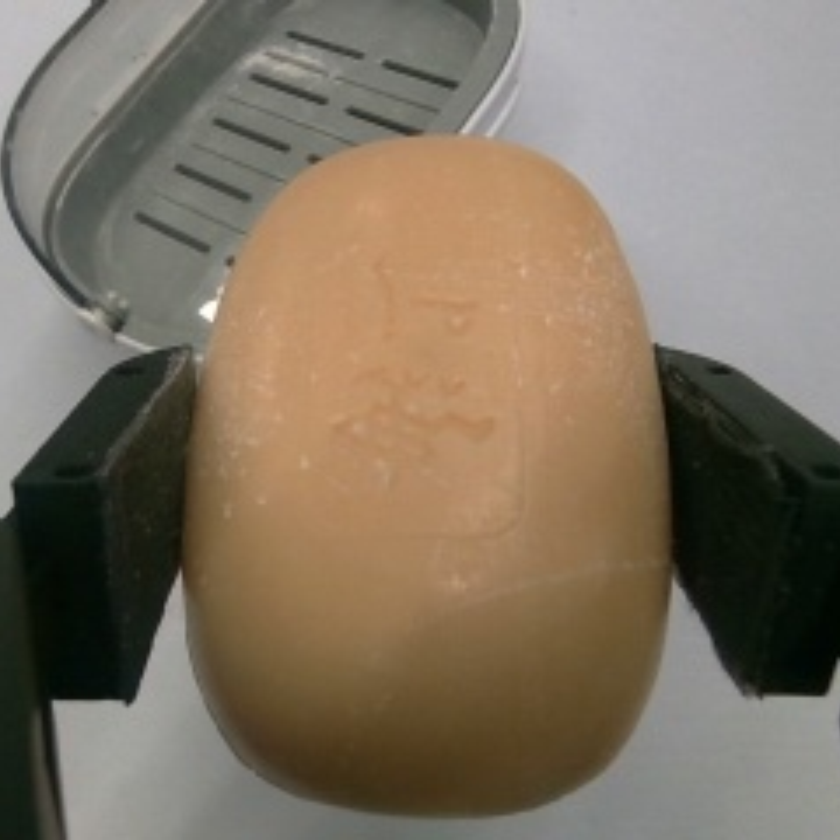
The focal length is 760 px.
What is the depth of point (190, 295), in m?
0.174
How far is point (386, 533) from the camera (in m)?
0.076
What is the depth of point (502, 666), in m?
0.074
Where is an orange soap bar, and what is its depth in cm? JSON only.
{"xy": [425, 565], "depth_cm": 7.5}
